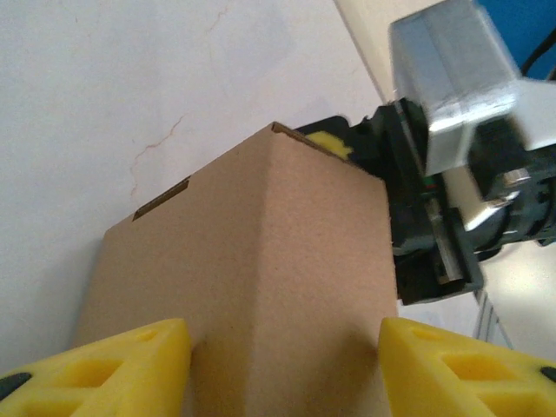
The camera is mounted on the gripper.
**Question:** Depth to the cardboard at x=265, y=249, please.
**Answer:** approx. 9.4 cm

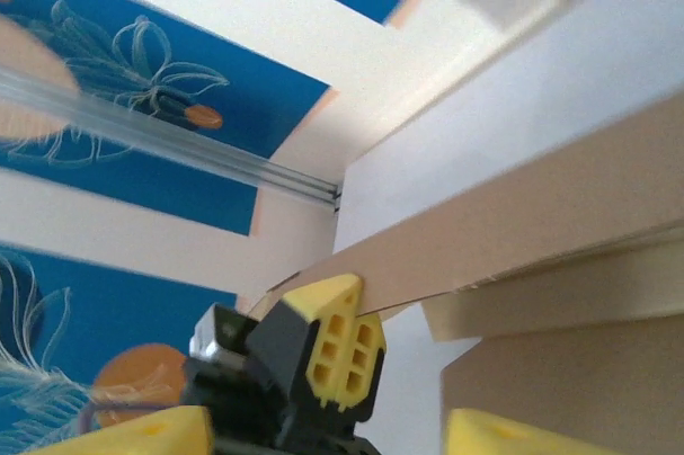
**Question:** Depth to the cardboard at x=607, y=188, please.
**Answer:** approx. 12.7 cm

